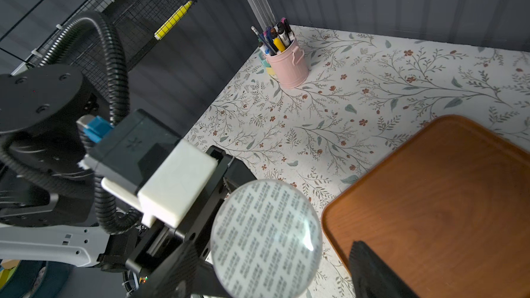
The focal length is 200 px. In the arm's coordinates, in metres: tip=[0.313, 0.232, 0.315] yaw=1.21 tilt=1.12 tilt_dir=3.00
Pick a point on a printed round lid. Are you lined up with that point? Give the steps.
Printed round lid: pixel (266, 243)
Spot straight below the gripper: (276, 253)
Error right in the image ≈ -0.004 m
Error up in the image ≈ 0.003 m
Image right, in the arm's axes = (cos(yaw), sin(yaw)) = (cos(1.21), sin(1.21)) = (0.353, 0.936)
Image up, in the arm's axes = (-sin(yaw), cos(yaw)) = (-0.936, 0.353)
Move = error right × image right + error up × image up = -0.004 × (0.353, 0.936) + 0.003 × (-0.936, 0.353) = (-0.004, -0.003) m
Goal = tip + move = (0.313, 0.232) + (-0.004, -0.003) = (0.309, 0.229) m
Length of the move = √((-0.004)² + (-0.003)²) = 0.005 m
Lined up (within 0.02 m)? 0.005 < 0.02, so yes
